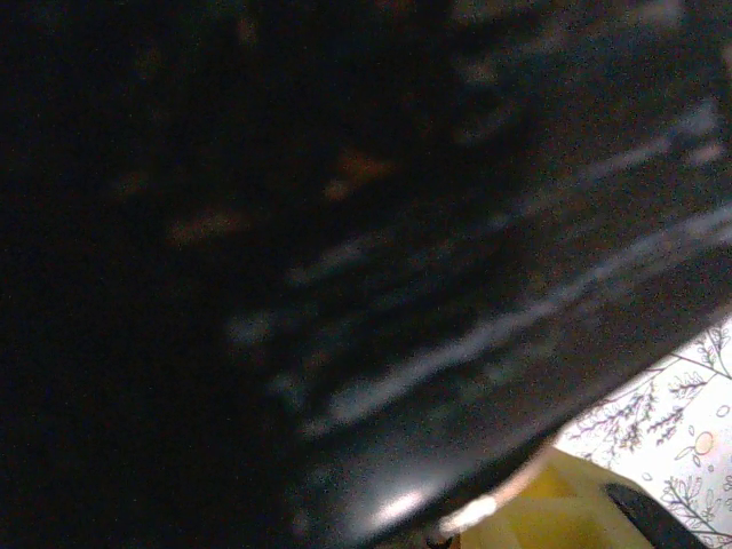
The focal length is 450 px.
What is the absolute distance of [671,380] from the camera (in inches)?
5.86

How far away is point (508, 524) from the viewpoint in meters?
0.06

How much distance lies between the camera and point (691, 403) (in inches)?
6.05

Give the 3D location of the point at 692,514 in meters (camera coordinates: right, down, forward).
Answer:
(0.118, 0.087, 0.161)

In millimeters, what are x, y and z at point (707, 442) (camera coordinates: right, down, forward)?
(122, 60, 159)

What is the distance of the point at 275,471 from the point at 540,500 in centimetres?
4.0

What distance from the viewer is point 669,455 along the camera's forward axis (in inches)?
6.03

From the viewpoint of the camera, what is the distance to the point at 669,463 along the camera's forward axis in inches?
6.05

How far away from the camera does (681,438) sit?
0.15 meters

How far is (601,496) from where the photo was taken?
6.0cm

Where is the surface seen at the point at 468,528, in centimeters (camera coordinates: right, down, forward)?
(1.3, 3.4, 5.9)

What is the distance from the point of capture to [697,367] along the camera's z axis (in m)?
0.15

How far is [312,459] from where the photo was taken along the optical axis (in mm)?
39
